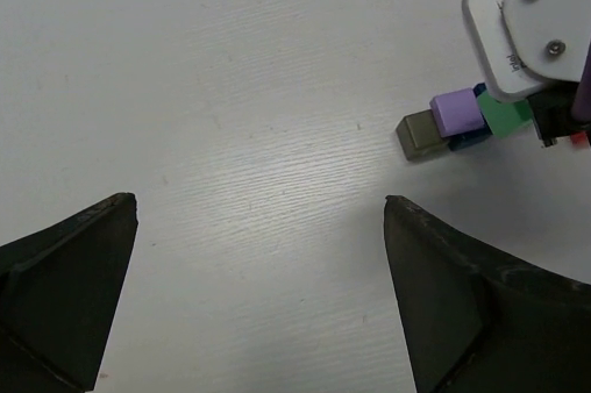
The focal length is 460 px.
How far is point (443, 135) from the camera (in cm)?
34.3
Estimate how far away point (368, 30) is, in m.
0.406
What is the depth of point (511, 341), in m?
0.069
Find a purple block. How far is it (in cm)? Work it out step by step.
Location: (457, 113)
Opposite edges: (451, 92), (462, 133)
Size in the image = sqrt((462 - 451)^2 + (133 - 92)^2) = 42 px
Physical size: about 3.2 cm
Distance from the camera = focal length * physical size / size in the image = 460 * 3.2 / 42 = 35.0 cm
